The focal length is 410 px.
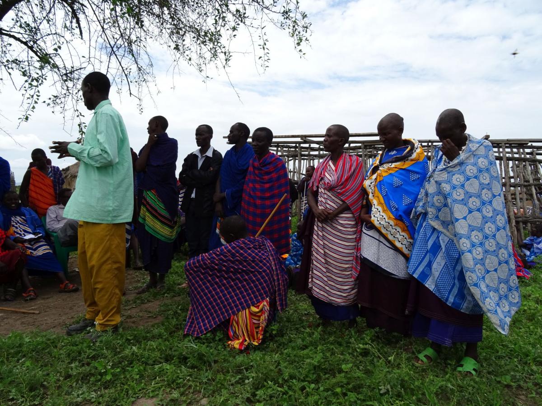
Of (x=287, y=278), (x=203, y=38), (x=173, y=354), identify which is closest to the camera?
(x=173, y=354)

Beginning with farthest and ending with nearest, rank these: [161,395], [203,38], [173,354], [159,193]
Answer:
[203,38] > [159,193] > [173,354] > [161,395]

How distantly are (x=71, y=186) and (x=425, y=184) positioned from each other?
9.67m

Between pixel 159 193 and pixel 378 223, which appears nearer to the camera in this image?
pixel 378 223

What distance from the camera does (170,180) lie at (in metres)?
4.79

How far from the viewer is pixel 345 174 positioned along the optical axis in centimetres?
358

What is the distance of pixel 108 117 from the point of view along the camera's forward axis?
332 cm

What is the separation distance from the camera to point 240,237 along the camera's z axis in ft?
11.5

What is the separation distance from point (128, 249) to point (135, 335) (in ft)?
10.7

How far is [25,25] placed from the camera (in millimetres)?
5379

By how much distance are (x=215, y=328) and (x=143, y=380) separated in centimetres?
86

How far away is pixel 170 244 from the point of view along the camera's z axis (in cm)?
488

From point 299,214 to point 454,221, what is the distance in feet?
26.2

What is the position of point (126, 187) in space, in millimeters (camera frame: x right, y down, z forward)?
(-1227, -128, 3451)

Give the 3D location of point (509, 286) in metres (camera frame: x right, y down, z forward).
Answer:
(1.64, 0.58, 2.81)

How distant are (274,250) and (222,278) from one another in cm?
50

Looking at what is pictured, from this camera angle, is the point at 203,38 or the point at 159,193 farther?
the point at 203,38

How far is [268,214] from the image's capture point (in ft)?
13.6

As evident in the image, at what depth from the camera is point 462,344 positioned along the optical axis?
327 cm

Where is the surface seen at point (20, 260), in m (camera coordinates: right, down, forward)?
(-3.12, 0.72, 5.05)

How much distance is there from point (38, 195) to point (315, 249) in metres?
4.63

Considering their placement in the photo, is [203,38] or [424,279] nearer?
[424,279]

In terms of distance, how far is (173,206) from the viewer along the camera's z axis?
4.84 meters
